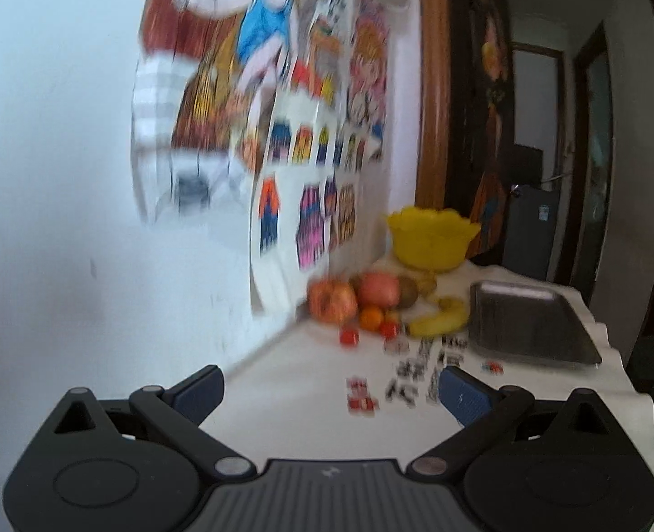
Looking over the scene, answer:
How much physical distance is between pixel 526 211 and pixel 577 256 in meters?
0.750

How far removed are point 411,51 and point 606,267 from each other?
58.28 inches

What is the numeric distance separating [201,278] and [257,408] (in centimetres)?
12.8

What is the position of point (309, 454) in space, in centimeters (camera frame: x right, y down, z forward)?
(-1.4, 14.9, 23.7)

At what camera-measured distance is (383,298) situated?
453 millimetres

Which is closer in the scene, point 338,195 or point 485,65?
point 338,195

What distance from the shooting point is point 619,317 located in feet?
3.540

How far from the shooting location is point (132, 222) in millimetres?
202

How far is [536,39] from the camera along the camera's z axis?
1.833 metres

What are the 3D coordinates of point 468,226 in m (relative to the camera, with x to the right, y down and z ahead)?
(0.330, -0.096, 0.734)

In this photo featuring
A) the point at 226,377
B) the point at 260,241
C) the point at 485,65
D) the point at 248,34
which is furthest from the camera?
the point at 485,65

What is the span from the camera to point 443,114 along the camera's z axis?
2.402 ft

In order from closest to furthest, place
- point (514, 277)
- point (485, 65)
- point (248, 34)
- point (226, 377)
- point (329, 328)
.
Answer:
point (248, 34) → point (226, 377) → point (329, 328) → point (514, 277) → point (485, 65)

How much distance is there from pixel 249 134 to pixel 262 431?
271 mm

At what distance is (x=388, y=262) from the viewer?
2.462 ft

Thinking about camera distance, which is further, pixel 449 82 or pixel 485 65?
pixel 485 65

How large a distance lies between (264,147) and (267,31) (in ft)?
0.430

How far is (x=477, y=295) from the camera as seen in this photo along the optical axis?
57.0cm

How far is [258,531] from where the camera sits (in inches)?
1.55

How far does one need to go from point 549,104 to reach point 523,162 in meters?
0.587

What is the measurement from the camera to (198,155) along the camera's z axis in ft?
0.813

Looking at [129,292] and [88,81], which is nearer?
[88,81]

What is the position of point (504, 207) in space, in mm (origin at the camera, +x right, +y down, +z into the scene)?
(876, -303, 1480)
